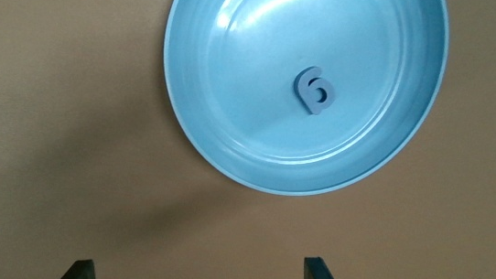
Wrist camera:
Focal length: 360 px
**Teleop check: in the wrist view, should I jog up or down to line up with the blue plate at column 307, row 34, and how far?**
Up by 12.0 cm

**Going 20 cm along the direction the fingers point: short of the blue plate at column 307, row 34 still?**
No

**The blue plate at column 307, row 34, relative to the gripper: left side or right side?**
Right

